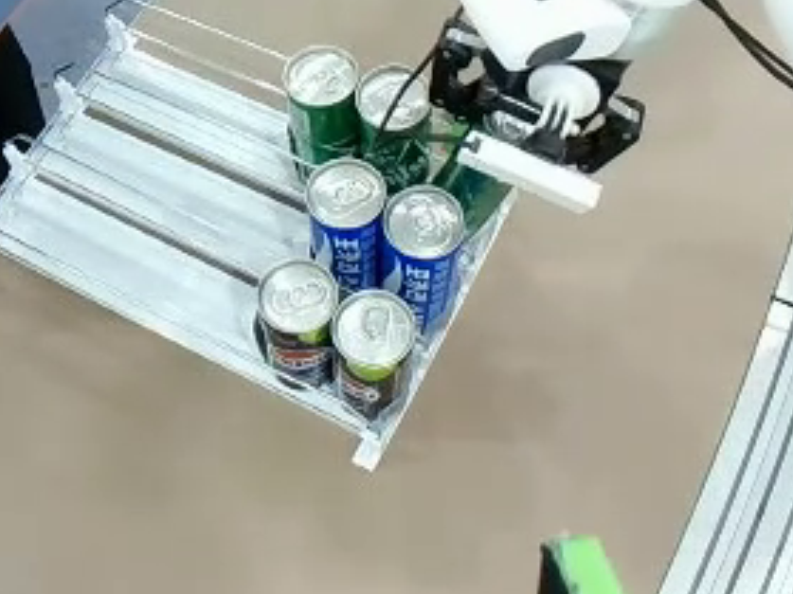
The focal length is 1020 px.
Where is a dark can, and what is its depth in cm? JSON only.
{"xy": [373, 325], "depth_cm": 62.2}
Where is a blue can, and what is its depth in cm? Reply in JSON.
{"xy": [424, 223], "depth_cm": 63.2}
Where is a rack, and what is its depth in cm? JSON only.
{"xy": [154, 197], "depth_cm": 81.6}
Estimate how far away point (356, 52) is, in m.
0.867
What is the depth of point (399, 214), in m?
0.635
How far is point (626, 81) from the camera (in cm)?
83.3
